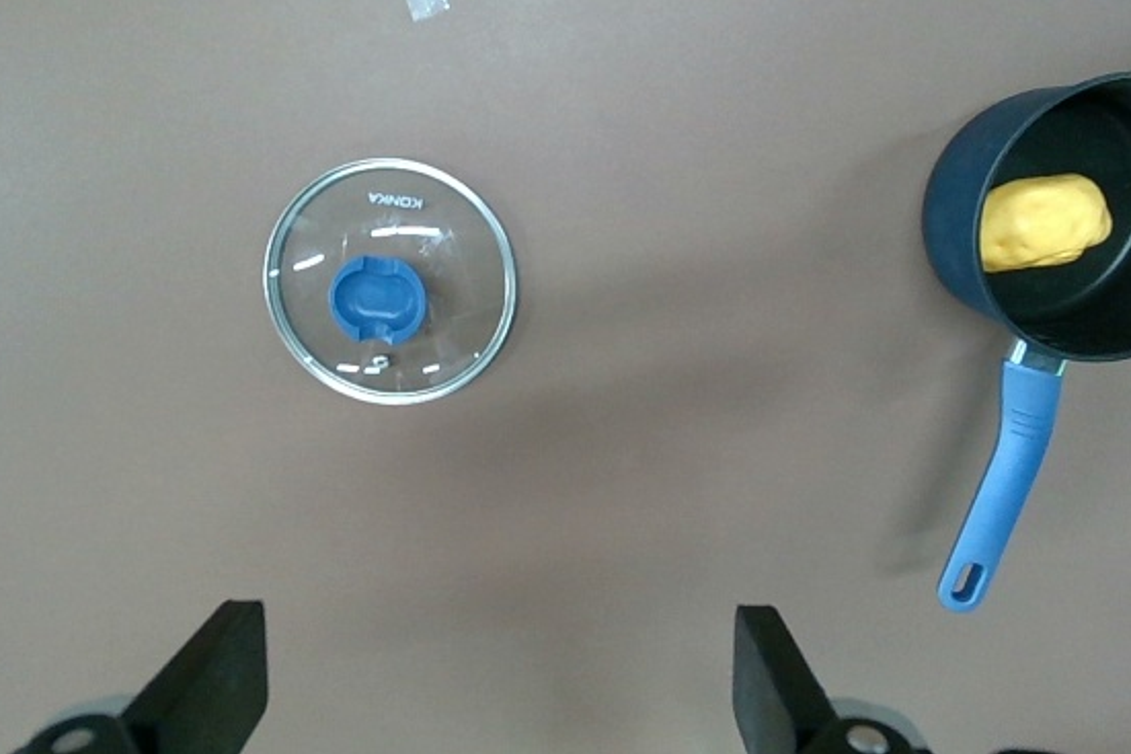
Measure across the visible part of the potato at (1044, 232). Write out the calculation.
Physical span ≈ 5.8 cm
Opposite edges: (1038, 176), (1049, 266)
Span in pixels = √((1049 − 1038)² + (266 − 176)²) = 91 px
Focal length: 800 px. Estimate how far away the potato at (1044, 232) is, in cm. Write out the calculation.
Distance = focal length × physical span / span in pixels = 800 × 5.8 / 91 = 51.0 cm
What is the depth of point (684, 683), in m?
0.63
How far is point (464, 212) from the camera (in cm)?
53.7
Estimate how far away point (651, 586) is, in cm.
60.6
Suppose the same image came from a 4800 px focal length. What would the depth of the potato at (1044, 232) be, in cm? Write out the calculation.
Distance = focal length × physical span / span in pixels = 4800 × 5.8 / 91 = 305.9 cm
